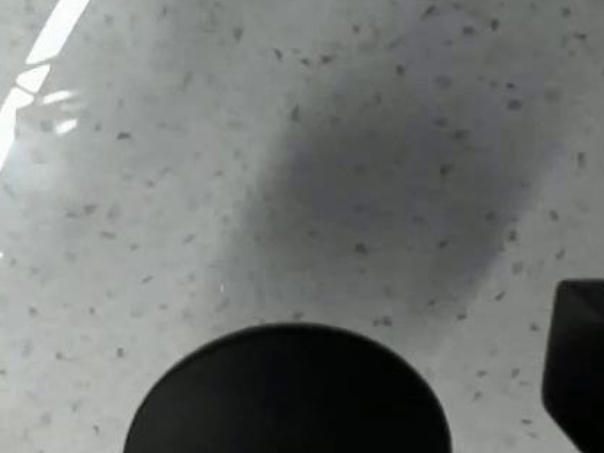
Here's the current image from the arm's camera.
Please tell me the depth of the spot at (12, 349) as seen from the camera.
(a) 24.8 cm
(b) 16.9 cm
(c) 36.5 cm
(d) 53.6 cm
a
Please compute the straight-line distance between the spot at (386, 176) and the spot at (99, 199).
(a) 3.2 cm
(b) 6.4 cm
b
Relative to the camera, is the spot at (37, 141) nearer than the spot at (584, 251)?
(a) Yes
(b) No
a
If I'm looking through this camera, how far away is the spot at (386, 176)?
(a) 11.3 cm
(b) 24.5 cm
(c) 5.2 cm
(d) 2.4 cm
b
Tell me the distance from the camera to the spot at (468, 266).
(a) 46.8 cm
(b) 25.8 cm
b
The spot at (224, 87): less than 10 cm from camera?
(a) Yes
(b) No
b
What is the distance between the spot at (468, 266) and the spot at (584, 251), measured point to point?
(a) 5.6 cm
(b) 2.6 cm
b
